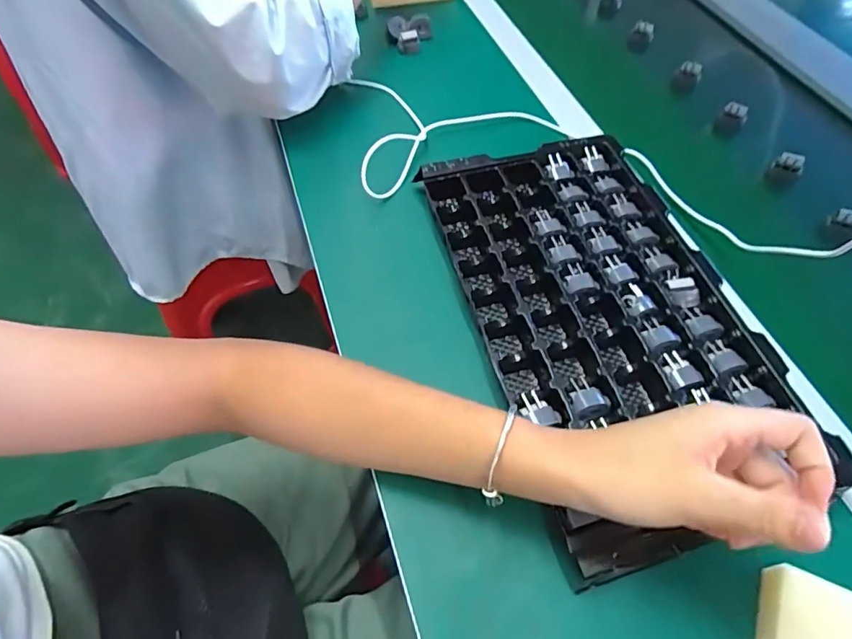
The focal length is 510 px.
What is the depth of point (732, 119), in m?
0.564
